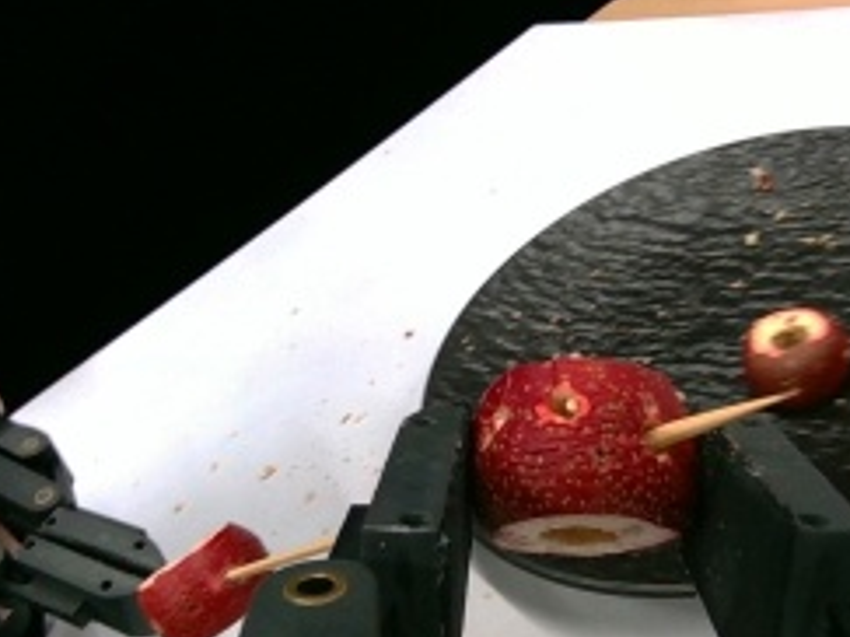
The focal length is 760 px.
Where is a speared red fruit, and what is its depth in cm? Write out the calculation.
Position in the image: (582, 495)
Edges: (477, 456), (694, 456)
Size in the image = 694 - 477 = 217 px
Actual size: about 2.6 cm
Depth = focal length * actual size / size in the image = 760 * 2.6 / 217 = 9.1 cm
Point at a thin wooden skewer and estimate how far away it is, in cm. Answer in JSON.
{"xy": [669, 435], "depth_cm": 8.8}
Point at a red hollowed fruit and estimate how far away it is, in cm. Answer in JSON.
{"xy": [190, 600], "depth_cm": 17.1}
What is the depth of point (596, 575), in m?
0.19
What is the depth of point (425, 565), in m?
0.07
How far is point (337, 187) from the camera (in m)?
0.56
